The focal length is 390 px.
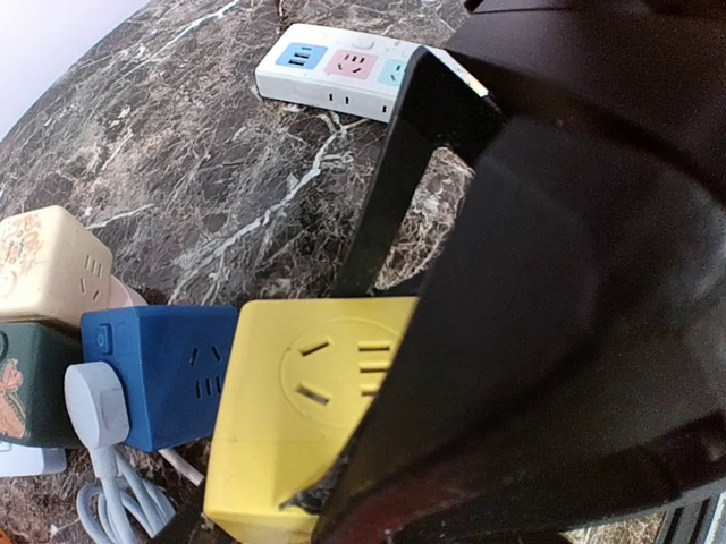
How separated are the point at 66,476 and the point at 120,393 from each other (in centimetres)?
13.5

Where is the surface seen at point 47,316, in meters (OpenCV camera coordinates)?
(-0.148, 0.021, 0.148)

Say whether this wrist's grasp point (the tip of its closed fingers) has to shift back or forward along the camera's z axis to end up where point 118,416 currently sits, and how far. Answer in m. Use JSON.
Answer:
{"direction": "forward", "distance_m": 0.035}

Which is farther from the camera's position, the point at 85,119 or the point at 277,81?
the point at 85,119

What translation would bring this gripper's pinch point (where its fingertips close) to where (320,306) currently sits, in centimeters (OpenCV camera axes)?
(-1.1, -4.5, 1.1)

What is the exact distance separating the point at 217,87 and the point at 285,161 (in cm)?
11.6

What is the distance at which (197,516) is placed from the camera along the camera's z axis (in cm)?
7.9

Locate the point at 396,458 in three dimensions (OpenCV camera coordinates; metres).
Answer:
(0.004, 0.018, 0.034)

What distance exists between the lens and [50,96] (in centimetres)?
32.0

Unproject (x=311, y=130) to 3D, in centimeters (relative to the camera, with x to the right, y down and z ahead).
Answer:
(-3.1, -10.8, 28.0)

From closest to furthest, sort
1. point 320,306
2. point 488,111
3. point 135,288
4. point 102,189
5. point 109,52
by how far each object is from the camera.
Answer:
1. point 488,111
2. point 320,306
3. point 135,288
4. point 102,189
5. point 109,52

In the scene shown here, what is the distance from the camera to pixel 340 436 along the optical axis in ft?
0.247

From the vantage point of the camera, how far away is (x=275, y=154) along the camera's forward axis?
27.2cm

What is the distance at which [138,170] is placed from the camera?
0.270 metres

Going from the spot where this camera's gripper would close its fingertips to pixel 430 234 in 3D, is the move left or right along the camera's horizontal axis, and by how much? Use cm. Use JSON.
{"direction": "right", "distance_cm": 4.7}

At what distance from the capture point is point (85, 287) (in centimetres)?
17.7

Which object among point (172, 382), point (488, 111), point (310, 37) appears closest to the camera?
point (488, 111)

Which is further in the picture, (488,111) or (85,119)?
(85,119)

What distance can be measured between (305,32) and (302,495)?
335mm

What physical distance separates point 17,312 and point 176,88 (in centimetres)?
25.4

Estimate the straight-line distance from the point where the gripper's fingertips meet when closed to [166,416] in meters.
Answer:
0.088

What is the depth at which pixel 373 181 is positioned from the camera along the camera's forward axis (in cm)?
9.0

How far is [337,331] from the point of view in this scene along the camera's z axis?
97 mm

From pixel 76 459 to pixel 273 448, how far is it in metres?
0.214

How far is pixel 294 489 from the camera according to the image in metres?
0.066

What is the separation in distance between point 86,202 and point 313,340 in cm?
27.3

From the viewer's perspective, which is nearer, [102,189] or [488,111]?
[488,111]
